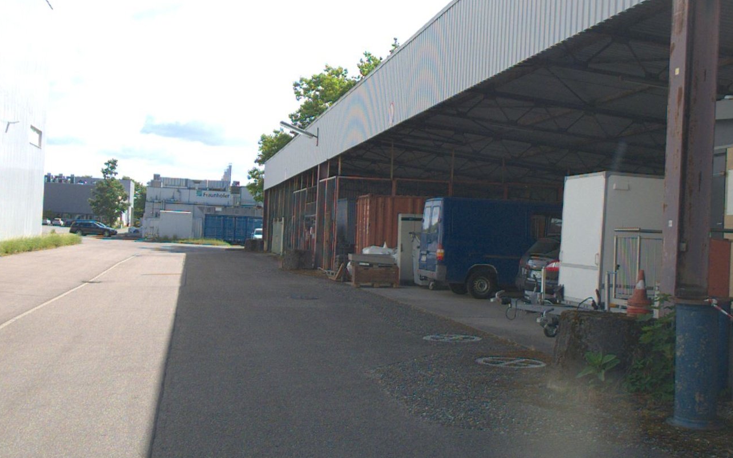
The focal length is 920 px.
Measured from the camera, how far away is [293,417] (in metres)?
7.58

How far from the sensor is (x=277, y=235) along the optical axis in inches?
2113

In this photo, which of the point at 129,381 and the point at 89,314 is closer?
the point at 129,381

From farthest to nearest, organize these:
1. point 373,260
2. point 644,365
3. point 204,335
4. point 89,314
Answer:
point 373,260
point 89,314
point 204,335
point 644,365

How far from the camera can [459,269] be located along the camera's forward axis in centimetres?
2188

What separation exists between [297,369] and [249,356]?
115 cm

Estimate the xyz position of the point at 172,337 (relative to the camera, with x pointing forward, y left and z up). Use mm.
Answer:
(12754, 2713, -1449)

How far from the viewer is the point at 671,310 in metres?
8.43

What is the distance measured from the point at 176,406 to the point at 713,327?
5.11 metres

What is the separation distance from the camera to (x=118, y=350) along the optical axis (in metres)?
11.3

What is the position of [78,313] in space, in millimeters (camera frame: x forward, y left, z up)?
(15833, 5022, -1396)

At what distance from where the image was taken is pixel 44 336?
41.5 feet

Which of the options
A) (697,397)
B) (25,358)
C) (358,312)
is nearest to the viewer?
(697,397)

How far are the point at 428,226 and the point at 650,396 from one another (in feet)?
49.2

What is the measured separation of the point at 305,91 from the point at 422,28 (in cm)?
5207

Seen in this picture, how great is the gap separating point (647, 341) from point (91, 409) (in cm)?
503

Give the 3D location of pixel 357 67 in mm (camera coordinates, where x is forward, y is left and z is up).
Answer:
(69698, 676, 11618)

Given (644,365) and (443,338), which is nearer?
(644,365)

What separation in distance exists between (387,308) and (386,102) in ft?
21.3

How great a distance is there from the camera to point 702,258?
370 inches

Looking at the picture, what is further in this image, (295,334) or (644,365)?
(295,334)

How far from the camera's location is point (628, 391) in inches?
340

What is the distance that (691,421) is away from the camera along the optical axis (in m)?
7.55
